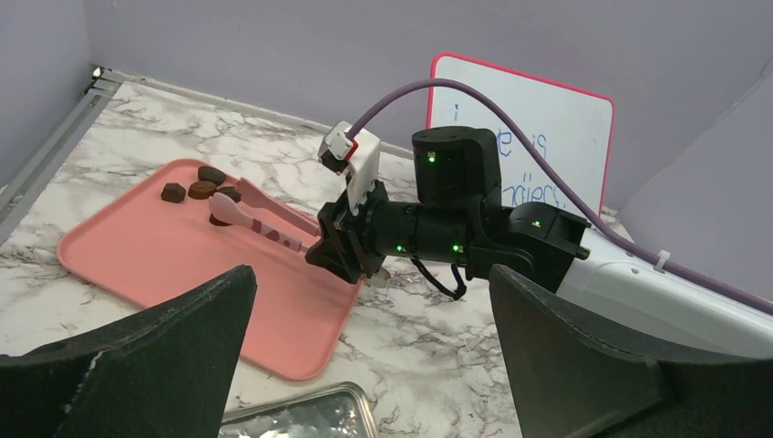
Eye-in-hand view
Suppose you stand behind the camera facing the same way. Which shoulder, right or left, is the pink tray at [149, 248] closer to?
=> left
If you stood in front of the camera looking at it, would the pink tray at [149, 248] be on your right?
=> yes
